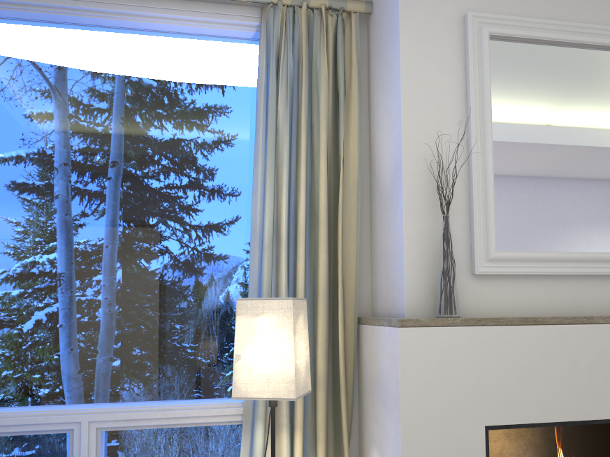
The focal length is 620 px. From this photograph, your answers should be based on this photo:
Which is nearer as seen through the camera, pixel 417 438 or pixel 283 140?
pixel 417 438

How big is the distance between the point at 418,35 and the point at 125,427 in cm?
176

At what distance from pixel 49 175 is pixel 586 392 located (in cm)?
208

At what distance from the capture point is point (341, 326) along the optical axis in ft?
7.61

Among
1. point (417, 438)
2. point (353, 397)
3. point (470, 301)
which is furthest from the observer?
point (353, 397)

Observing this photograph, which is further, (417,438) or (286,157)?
(286,157)

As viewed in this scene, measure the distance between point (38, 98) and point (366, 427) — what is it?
1748 millimetres

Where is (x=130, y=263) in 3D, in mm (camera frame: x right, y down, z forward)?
(-666, 133, 2378)

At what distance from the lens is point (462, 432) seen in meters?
1.96

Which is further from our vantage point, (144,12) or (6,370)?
(144,12)

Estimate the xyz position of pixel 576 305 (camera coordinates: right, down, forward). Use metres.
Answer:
(0.98, 0.28, 2.20)

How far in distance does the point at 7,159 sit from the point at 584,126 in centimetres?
214

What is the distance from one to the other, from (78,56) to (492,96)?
1.57 metres

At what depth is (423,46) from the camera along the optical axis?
87.2 inches

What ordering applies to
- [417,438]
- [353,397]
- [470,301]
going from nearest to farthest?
[417,438] → [470,301] → [353,397]

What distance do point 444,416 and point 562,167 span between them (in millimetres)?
1012

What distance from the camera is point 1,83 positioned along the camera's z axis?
2.37 meters

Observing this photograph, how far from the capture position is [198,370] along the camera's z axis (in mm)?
2372

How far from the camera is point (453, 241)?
2143mm

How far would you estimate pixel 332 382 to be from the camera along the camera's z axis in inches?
91.9

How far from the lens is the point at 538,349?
6.71 feet

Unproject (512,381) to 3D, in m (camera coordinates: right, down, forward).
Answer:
(0.69, 0.51, 2.01)

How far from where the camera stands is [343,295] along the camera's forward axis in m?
2.35
